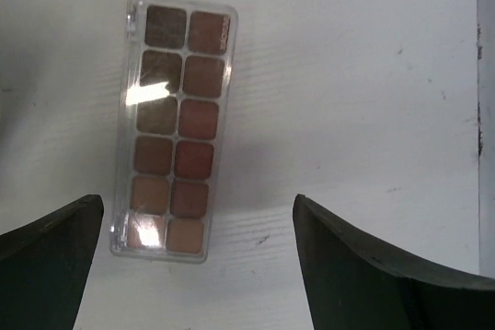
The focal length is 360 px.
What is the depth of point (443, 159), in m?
0.196
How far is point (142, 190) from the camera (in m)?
0.191
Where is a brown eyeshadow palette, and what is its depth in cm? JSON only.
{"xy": [179, 41], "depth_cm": 17.5}
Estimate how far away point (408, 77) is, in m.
0.186
